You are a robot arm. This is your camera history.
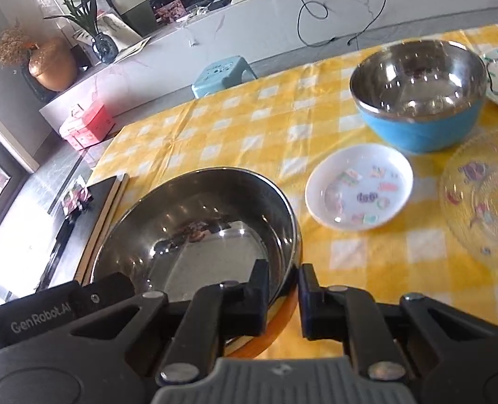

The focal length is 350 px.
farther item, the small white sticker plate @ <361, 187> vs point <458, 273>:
The small white sticker plate @ <361, 187>.
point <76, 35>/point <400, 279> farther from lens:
Point <76, 35>.
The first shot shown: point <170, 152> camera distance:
497mm.
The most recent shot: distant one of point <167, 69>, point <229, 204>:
Point <167, 69>.
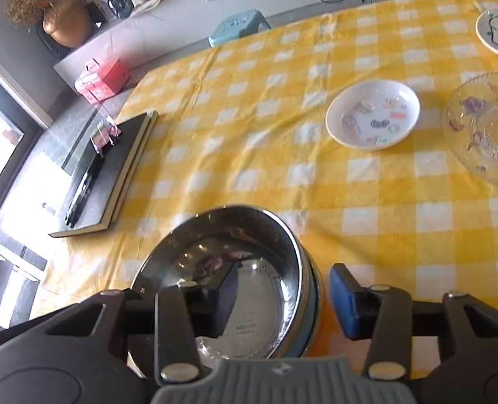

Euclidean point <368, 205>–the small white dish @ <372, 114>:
106mm.
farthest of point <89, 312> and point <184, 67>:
Point <184, 67>.
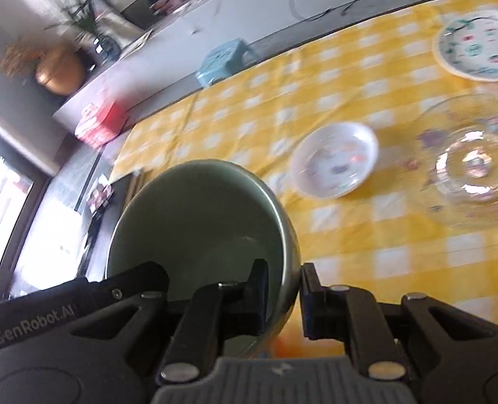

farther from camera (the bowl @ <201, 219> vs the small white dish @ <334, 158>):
The small white dish.
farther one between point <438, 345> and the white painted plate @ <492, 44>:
The white painted plate @ <492, 44>.
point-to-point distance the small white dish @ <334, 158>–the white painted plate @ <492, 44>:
238mm.
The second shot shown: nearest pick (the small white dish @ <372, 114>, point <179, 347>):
Point <179, 347>.
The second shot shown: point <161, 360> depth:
62mm.
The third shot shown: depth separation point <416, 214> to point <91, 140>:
1663mm.
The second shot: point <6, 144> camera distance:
2209mm.
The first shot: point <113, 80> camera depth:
1742mm.
